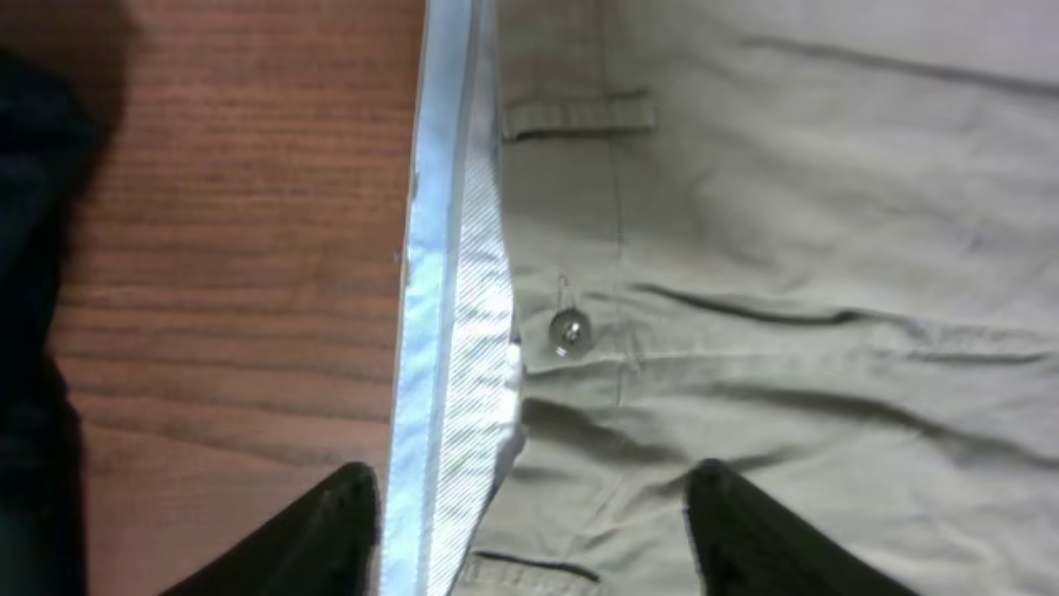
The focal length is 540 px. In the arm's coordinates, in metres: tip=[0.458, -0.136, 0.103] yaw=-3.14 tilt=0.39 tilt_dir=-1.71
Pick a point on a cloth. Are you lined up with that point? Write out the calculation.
Cloth: pixel (781, 182)
Going straight down, the gripper lands at: (514, 367)
Gap right in the image ≈ 0.099 m
Gap up in the image ≈ 0.070 m
Image right, in the arm's axes = (cos(yaw), sin(yaw)) = (cos(-3.14), sin(-3.14)) = (-1.000, -0.002)
Image up, in the arm's axes = (-sin(yaw), cos(yaw)) = (0.002, -1.000)
Move = gap right × image right + gap up × image up = 0.099 × (-1.000, -0.002) + 0.070 × (0.002, -1.000) = (-0.099, -0.070) m
Goal = tip + move = (0.458, -0.136) + (-0.099, -0.070) = (0.359, -0.206) m
Distance to move = √((-0.099)² + (-0.070)²) = 0.121 m
Lined up (within 0.02 m)? 0.121 ≥ 0.02, so no
